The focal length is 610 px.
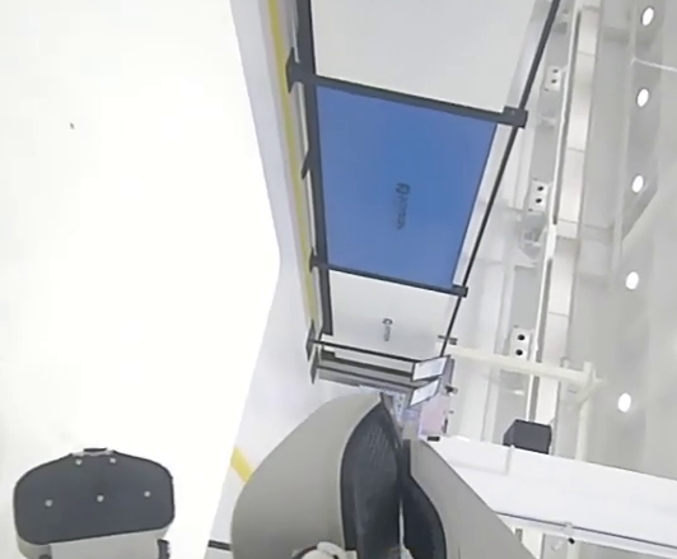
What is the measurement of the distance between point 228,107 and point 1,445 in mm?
339

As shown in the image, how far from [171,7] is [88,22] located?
0.10 metres

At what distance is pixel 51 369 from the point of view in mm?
322

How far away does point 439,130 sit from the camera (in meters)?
2.91

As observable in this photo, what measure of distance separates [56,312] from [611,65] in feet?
25.00

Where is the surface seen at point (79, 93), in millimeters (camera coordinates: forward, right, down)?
(336, -126, -85)

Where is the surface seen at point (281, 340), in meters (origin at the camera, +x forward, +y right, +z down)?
(3.445, -0.330, 0.374)

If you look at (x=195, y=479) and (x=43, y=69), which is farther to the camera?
(x=195, y=479)

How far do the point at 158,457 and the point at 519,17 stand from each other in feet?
8.16

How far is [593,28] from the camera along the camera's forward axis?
22.917 ft

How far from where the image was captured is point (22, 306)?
0.30 m

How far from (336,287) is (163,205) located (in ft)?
11.40

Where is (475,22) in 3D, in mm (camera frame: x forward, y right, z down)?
(2572, 559, -971)

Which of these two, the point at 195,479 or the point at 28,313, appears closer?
the point at 28,313

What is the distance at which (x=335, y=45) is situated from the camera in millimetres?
2827

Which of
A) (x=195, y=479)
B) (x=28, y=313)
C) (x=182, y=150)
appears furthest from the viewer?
(x=195, y=479)

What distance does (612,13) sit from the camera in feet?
23.18

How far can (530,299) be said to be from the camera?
20.192 ft

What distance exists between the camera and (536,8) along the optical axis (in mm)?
2527

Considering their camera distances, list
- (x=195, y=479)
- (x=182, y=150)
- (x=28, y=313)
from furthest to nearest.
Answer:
(x=195, y=479) > (x=182, y=150) > (x=28, y=313)

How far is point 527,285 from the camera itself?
6.20m

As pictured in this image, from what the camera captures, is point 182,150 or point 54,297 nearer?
point 54,297

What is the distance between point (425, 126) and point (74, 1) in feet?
8.90
